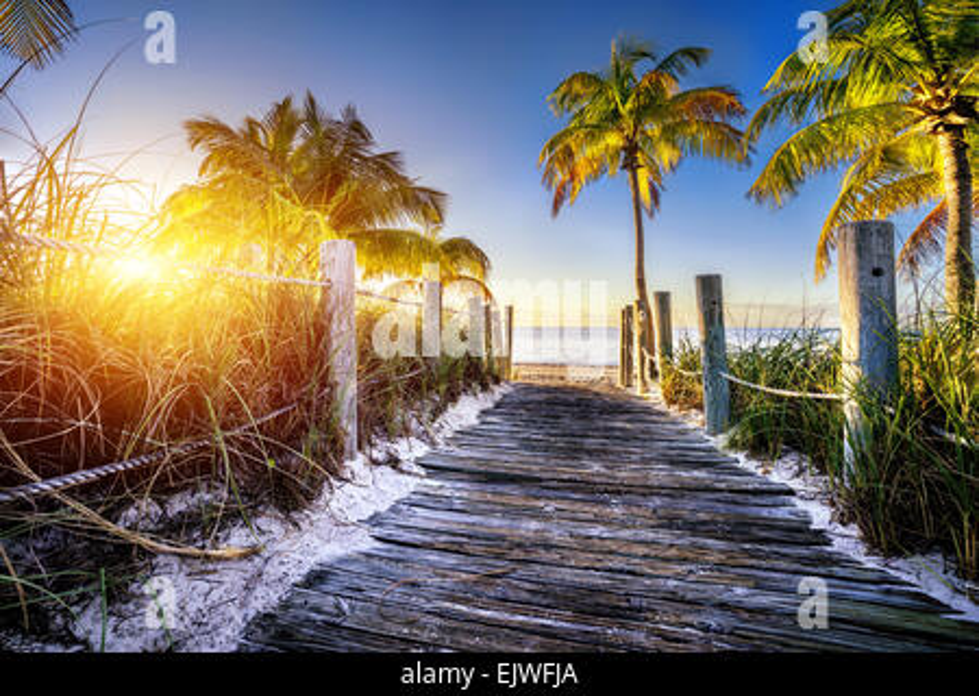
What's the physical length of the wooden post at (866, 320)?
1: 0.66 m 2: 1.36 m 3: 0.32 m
2

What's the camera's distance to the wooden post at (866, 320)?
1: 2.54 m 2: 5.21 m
1

